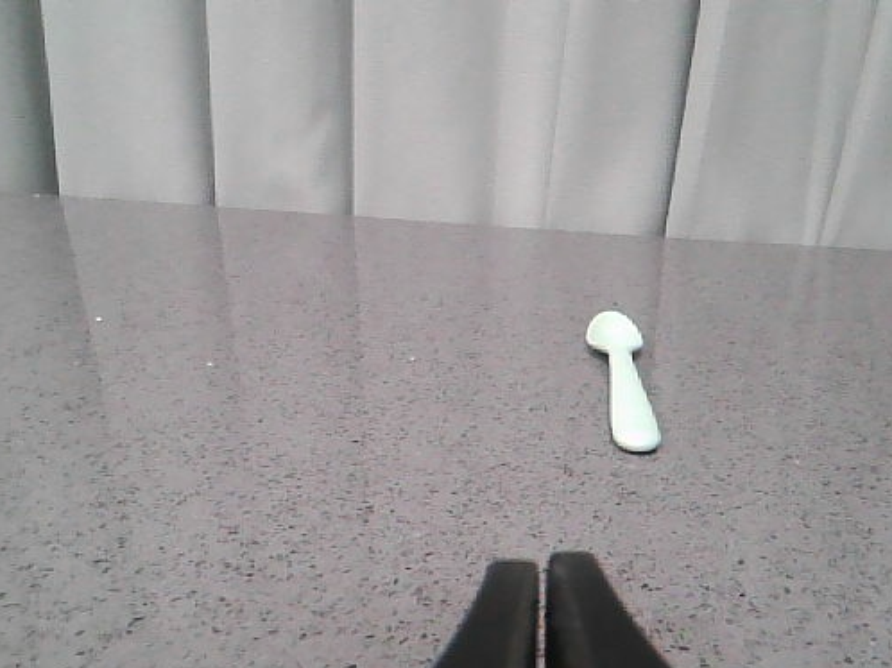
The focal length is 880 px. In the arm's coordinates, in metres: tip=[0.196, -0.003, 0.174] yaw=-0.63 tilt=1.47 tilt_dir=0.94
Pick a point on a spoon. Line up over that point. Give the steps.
Spoon: pixel (613, 332)
Spot straight below the gripper: below the picture
Gap right in the picture ≈ 0.062 m
Gap up in the picture ≈ 0.378 m
Picture right, in the arm's axes = (cos(yaw), sin(yaw)) = (cos(-0.63), sin(-0.63)) = (0.808, -0.589)
Picture up, in the arm's axes = (-sin(yaw), cos(yaw)) = (0.589, 0.808)
Move = gap right × picture right + gap up × picture up = 0.062 × (0.808, -0.589) + 0.378 × (0.589, 0.808) = (0.273, 0.269) m
Goal = tip + move = (0.196, -0.003) + (0.273, 0.269) = (0.469, 0.266) m
Length of the move = √(0.273² + 0.269²) = 0.383 m
Lined up before the move (within 0.02 m)? 0.383 ≥ 0.02, so no
